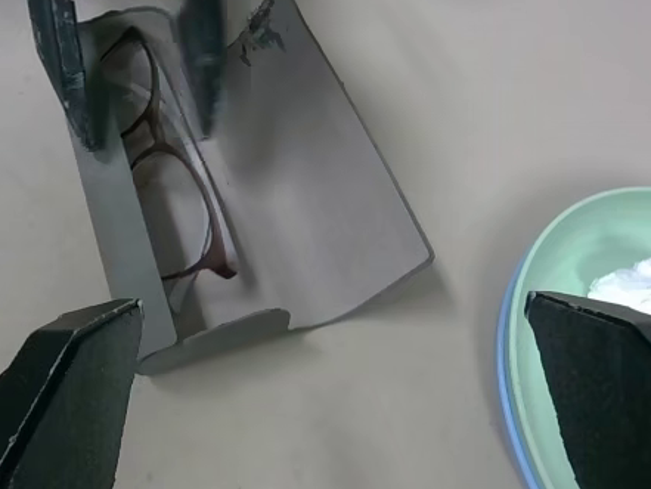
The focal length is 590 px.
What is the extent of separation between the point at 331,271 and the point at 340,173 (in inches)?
1.57

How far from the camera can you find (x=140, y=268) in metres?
0.205

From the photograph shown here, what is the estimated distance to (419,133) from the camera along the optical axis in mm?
303

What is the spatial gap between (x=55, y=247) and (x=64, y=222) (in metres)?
0.012

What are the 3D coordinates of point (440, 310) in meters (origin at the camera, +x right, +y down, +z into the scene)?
(0.049, 0.029, 0.258)

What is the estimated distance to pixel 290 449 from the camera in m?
0.217

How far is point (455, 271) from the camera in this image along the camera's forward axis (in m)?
0.269

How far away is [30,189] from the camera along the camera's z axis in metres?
0.233

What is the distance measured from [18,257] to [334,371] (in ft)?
0.437

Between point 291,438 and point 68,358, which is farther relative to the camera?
point 291,438

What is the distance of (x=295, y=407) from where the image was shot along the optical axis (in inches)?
8.80

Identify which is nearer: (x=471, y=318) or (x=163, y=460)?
(x=163, y=460)

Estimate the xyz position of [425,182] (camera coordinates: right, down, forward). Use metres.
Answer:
(0.048, -0.030, 0.289)

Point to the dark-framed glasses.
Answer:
(180,197)

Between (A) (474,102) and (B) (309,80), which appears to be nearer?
(B) (309,80)

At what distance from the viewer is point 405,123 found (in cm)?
30.4

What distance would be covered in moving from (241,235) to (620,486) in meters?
0.181

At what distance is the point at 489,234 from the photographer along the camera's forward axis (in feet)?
0.940
